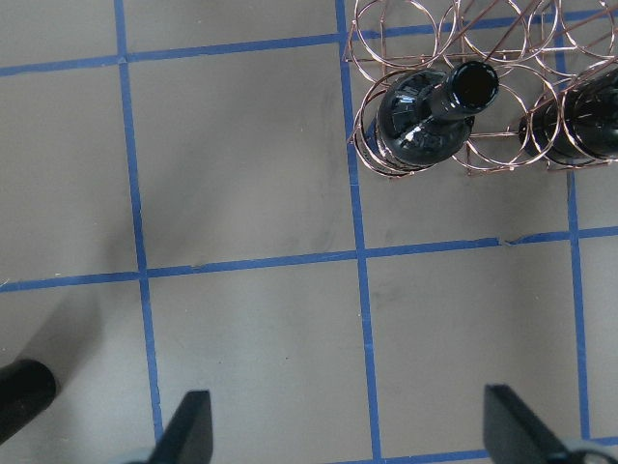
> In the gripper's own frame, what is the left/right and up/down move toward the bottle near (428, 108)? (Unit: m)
0.064 m to the right, 0.127 m up.
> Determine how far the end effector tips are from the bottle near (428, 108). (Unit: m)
0.202 m.
